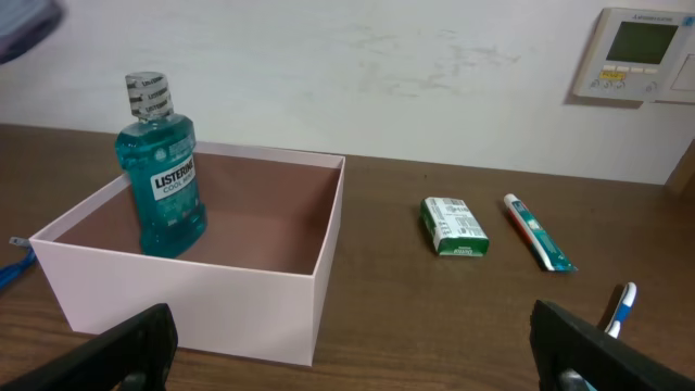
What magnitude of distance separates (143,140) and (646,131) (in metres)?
0.737

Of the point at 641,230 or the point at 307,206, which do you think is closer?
the point at 307,206

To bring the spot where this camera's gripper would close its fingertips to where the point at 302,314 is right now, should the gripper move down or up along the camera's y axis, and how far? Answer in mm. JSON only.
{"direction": "down", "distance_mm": 44}

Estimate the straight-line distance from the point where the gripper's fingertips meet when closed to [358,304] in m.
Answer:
0.238

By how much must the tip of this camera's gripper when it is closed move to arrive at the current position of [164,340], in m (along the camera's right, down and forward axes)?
(-0.046, 0.003, -0.005)

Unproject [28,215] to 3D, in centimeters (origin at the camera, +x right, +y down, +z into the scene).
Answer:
(-36.4, 2.4, 40.3)

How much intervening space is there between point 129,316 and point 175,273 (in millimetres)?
69

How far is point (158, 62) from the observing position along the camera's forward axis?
1.870 feet

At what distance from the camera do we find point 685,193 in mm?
600

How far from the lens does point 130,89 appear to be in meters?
0.283

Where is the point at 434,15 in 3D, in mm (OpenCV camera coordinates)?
(133, -262, 513)

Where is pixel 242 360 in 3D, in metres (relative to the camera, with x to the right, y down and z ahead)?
(-0.077, 0.125, 0.265)

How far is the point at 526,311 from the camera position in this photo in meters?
0.332

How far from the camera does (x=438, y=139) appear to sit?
2.006 feet

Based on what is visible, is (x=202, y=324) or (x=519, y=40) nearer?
(x=202, y=324)

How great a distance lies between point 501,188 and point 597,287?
0.220 metres

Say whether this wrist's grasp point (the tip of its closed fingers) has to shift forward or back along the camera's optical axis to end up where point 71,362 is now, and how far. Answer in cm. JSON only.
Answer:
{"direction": "back", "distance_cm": 3.1}

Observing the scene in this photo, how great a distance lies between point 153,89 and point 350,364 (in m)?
0.271

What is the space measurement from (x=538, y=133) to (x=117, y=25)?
0.703 meters

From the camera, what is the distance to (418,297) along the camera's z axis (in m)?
0.338

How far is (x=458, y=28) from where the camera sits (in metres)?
0.520

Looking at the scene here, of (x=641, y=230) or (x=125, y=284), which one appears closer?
(x=125, y=284)

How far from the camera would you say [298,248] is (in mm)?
387

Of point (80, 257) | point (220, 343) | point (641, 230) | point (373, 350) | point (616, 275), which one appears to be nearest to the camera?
point (80, 257)

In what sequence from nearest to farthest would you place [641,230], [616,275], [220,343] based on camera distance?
[220,343], [616,275], [641,230]

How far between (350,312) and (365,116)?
14.59 inches

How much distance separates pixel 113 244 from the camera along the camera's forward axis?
0.304 m
